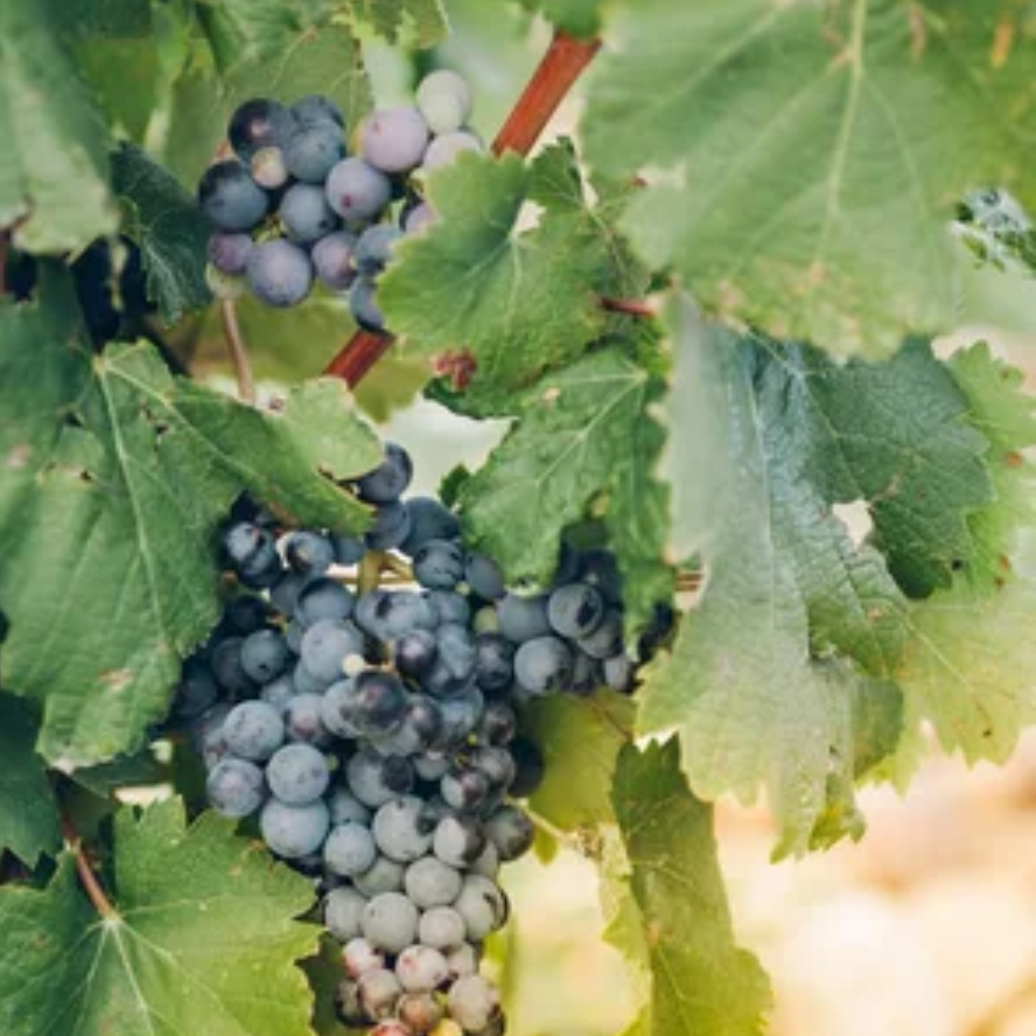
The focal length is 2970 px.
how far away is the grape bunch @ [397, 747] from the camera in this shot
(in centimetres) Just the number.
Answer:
76.5
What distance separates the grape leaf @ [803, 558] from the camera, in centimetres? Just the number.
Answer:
75.2
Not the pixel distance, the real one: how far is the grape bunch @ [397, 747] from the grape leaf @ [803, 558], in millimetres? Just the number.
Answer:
114
